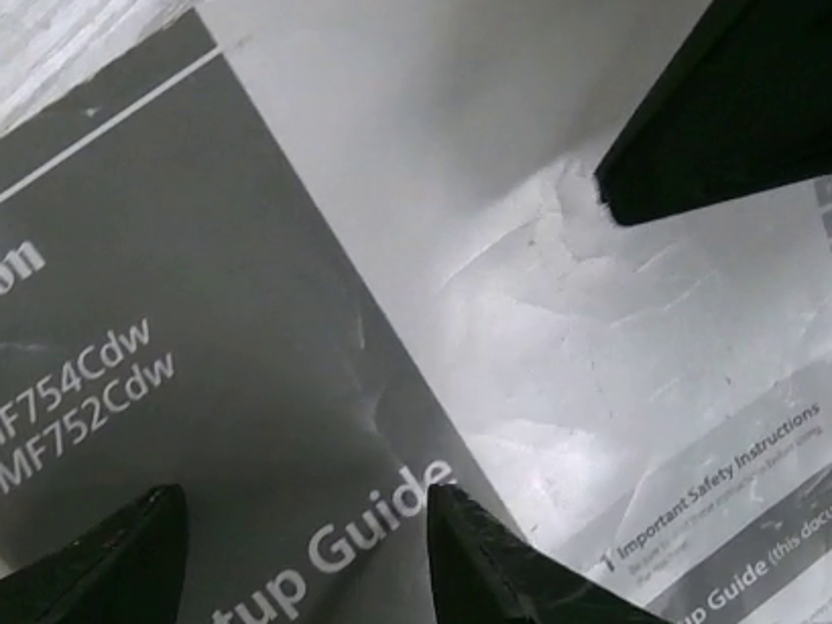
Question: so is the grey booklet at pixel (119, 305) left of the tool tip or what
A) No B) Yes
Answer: B) Yes

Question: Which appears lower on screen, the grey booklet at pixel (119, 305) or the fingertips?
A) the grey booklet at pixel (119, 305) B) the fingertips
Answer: B) the fingertips

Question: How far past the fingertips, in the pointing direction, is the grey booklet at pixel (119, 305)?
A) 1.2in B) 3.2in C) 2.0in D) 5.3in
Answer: A) 1.2in

